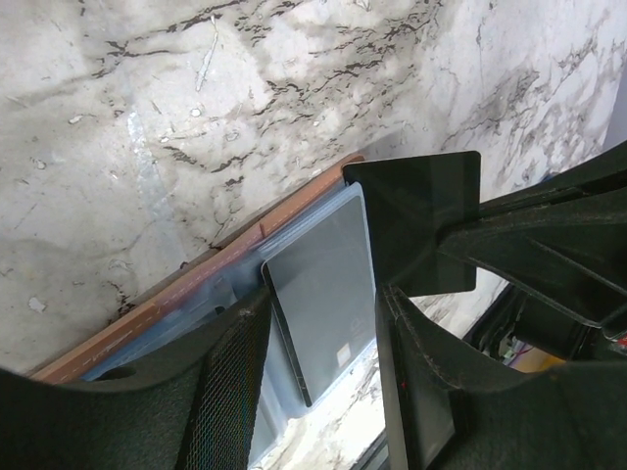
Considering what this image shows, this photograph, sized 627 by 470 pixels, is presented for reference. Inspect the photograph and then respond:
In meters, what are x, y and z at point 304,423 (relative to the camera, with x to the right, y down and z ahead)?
(-0.005, 0.099, 0.222)

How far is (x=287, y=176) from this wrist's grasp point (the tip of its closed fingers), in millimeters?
44

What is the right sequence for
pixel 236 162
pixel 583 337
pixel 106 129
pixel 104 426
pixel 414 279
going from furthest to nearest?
pixel 583 337
pixel 414 279
pixel 236 162
pixel 106 129
pixel 104 426

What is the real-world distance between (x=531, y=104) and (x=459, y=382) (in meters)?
0.307

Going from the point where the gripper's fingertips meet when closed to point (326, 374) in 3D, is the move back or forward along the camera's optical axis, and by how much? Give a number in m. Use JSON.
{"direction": "forward", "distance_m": 0.046}

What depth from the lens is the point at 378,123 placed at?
184 millimetres

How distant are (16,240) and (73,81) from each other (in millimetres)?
39

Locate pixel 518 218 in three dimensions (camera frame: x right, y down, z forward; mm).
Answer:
(84, -7, 168)

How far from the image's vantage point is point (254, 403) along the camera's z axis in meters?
0.117

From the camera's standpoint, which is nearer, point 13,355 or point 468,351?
point 468,351

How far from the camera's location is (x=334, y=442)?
0.254m

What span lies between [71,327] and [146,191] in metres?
0.042

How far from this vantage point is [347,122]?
17.0cm

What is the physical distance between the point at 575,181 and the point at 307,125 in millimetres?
110

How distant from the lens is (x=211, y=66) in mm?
122

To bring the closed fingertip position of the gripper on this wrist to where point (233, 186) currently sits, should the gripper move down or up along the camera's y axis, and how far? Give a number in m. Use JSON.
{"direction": "up", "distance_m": 0.036}

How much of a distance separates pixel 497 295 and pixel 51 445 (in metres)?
0.421

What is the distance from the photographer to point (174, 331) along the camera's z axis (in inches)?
5.39

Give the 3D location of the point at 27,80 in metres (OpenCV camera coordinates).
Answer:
(-0.061, -0.033, 0.094)

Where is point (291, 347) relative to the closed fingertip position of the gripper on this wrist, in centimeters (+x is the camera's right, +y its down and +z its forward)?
(-1.2, 2.5, 2.4)

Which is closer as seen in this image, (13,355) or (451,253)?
(13,355)

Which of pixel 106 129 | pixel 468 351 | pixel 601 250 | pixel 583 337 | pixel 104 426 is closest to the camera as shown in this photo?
pixel 104 426

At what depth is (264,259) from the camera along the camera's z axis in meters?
0.152

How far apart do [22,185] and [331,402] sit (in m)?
0.188

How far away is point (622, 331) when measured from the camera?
0.170 m

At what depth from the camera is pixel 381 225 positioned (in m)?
0.184
